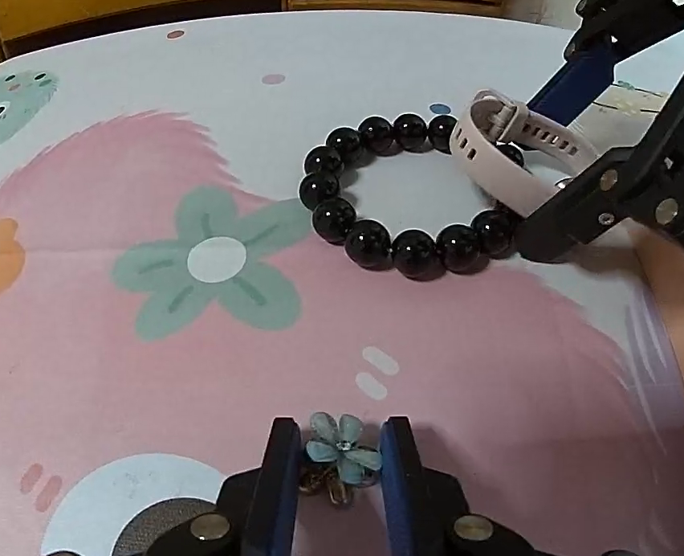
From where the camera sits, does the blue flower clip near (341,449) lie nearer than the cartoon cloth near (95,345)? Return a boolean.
True
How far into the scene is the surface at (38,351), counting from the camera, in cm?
Approximately 14.5 centimeters
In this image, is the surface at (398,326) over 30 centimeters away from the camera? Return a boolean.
False
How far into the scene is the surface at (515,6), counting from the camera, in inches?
Approximately 25.9 inches
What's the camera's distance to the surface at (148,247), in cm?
Approximately 17.4 centimeters
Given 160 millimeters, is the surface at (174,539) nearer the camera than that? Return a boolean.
True
